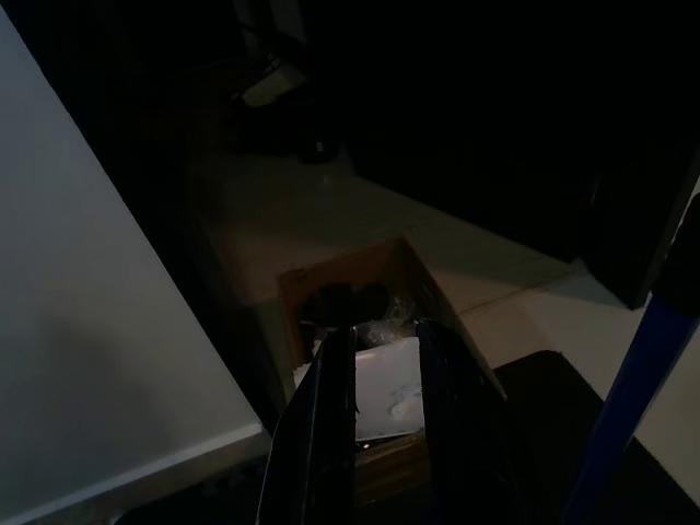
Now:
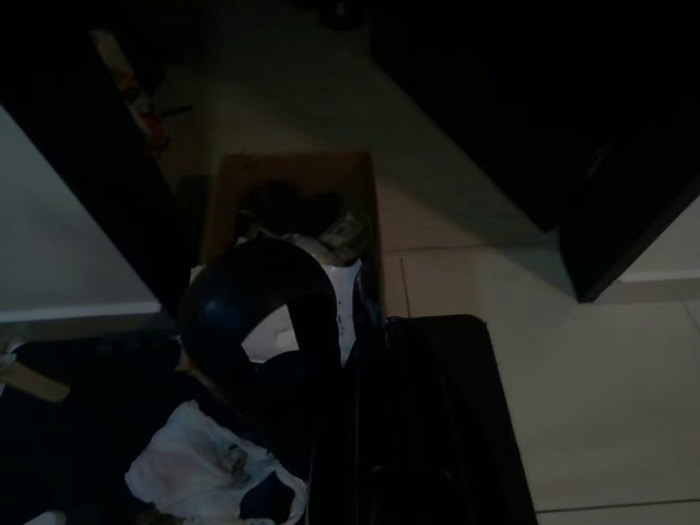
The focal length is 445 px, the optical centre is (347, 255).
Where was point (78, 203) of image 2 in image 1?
[199, 326]
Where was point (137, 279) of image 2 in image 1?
[241, 399]
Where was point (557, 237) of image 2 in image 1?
[583, 263]
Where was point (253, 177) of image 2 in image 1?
[304, 289]
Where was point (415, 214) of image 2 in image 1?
[452, 282]
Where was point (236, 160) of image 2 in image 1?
[288, 276]
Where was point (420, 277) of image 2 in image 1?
[482, 332]
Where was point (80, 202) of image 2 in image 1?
[201, 325]
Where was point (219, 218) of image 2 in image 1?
[291, 328]
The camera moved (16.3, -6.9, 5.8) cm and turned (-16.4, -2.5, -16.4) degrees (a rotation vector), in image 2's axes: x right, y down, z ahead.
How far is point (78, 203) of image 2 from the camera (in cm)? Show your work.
Match in image 1: (199, 326)
Lens distortion: small
Corrected for the turn = (199, 326) rotated by (16.4, 2.5, 16.4) degrees = (223, 157)
Shift in x = 223 − 78 = 145 px
Pixels from centre = 223 − 347 = -124 px
Depth = (focal length × move right − pixels from centre × move ahead) ÷ shift = (445 × 16.3 − (-124) × 5.8) ÷ 145 = (7253.5 − (-719.2)) ÷ 145 = 7972.7 ÷ 145 = 55.0 cm
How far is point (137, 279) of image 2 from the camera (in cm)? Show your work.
Match in image 1: (241, 399)
Lens distortion: small
Corrected for the turn = (241, 399) rotated by (16.4, 2.5, 16.4) degrees = (248, 237)
Shift in x = 248 − 137 = 111 px
Pixels from centre = 248 − 347 = -99 px
Depth = (focal length × move right − pixels from centre × move ahead) ÷ shift = (445 × 16.3 − (-99) × 5.8) ÷ 111 = (7253.5 − (-574.2)) ÷ 111 = 7827.7 ÷ 111 = 70.5 cm
